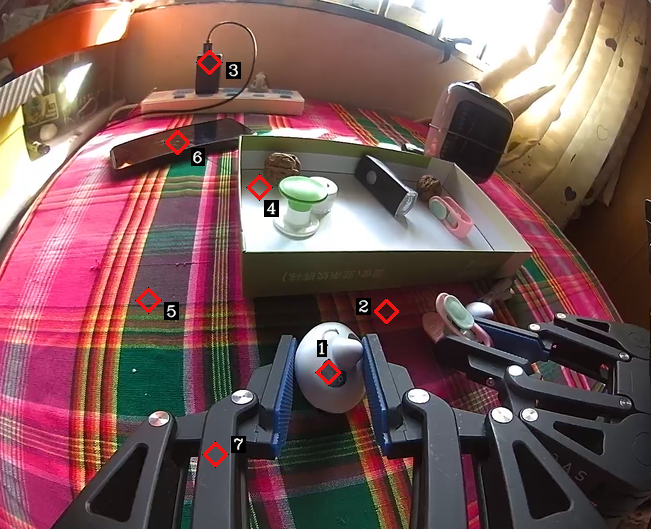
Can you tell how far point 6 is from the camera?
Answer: Around 24.1 cm.
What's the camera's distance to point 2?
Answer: Close to 16.9 cm.
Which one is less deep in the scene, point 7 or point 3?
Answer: I'd say point 7.
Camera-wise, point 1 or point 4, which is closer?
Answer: Should be point 1.
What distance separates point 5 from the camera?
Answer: I'd say 13.6 cm.
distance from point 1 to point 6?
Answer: Around 26.5 cm.
